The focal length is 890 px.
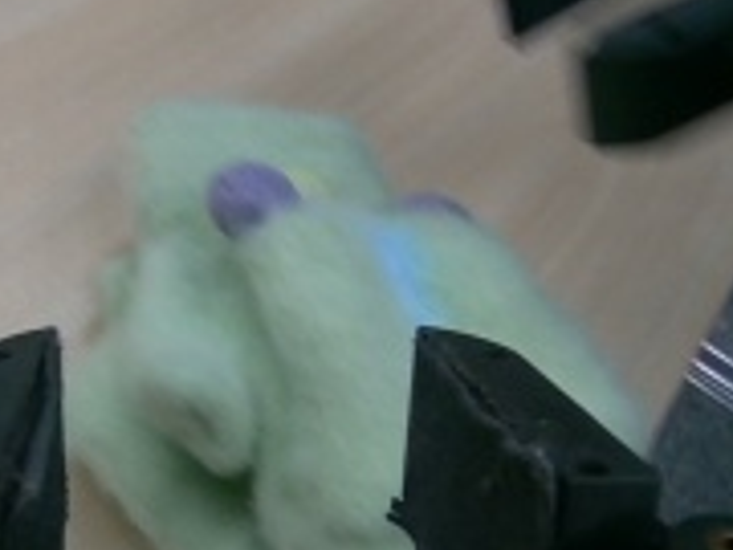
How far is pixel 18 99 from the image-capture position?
0.22 metres

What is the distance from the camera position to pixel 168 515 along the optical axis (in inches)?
5.64

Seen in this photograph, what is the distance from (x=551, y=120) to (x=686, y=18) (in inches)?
6.23

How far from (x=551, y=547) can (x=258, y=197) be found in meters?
0.09

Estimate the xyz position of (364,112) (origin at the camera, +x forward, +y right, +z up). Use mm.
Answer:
(266, -2, 47)

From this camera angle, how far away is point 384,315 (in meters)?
0.15

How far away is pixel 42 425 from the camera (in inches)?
3.16

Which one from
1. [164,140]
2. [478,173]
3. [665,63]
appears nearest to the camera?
[665,63]

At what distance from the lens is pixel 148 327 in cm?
14.7

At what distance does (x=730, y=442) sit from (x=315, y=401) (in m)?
1.17

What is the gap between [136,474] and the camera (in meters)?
0.14

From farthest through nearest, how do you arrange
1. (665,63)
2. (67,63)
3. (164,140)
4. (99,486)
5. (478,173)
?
(478,173) → (67,63) → (164,140) → (99,486) → (665,63)

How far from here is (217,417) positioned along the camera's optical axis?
140 mm

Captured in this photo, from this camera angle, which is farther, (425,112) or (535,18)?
(425,112)

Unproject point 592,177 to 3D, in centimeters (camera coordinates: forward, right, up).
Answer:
(28.5, 6.4, 2.8)

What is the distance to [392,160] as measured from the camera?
257mm

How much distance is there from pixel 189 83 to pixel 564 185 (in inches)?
4.44

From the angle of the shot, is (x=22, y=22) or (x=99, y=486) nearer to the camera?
(x=99, y=486)

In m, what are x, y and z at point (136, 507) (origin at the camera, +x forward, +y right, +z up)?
(0.145, -0.039, -0.040)

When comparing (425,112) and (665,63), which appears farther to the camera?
(425,112)

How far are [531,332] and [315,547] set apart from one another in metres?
0.06

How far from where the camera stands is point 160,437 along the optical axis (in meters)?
0.15

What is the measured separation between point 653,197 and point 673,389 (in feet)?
0.24
